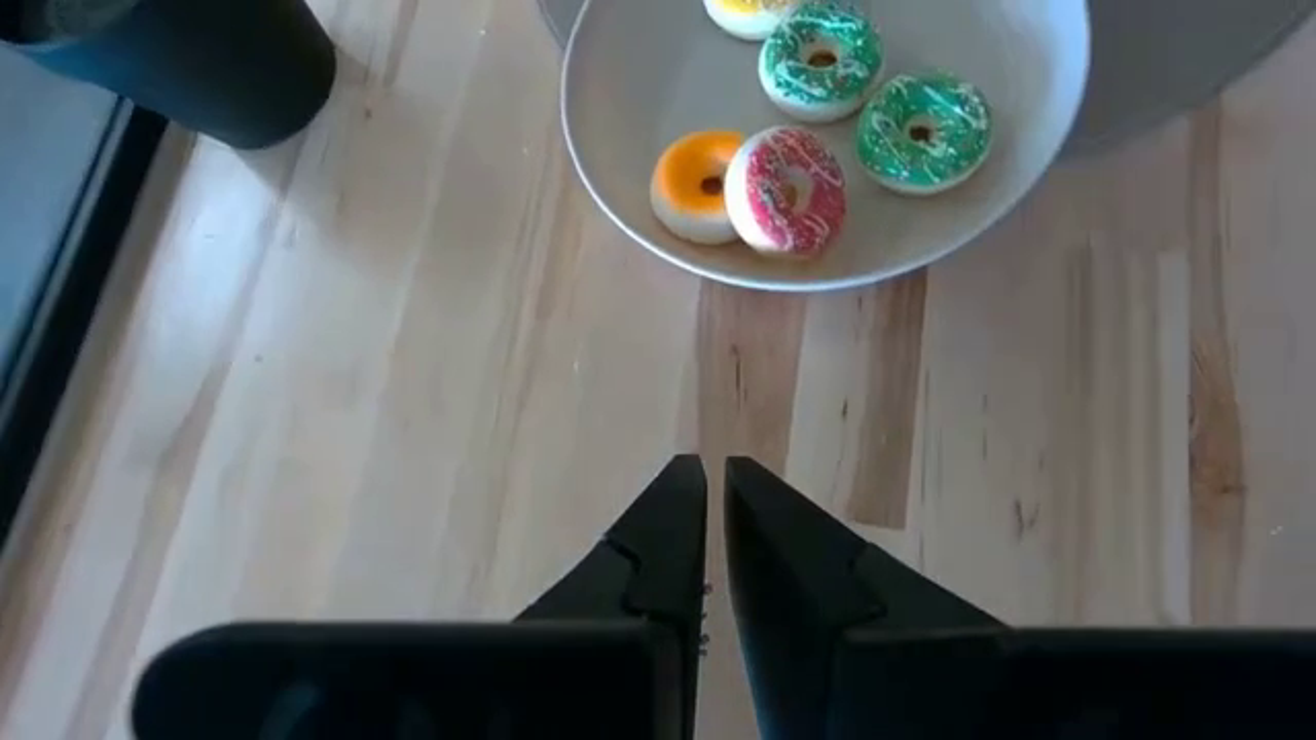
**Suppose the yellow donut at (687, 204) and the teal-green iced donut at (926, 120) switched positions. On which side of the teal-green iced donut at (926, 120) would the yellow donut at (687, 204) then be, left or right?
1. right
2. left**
1

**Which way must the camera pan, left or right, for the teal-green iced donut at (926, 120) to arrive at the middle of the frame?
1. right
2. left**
1

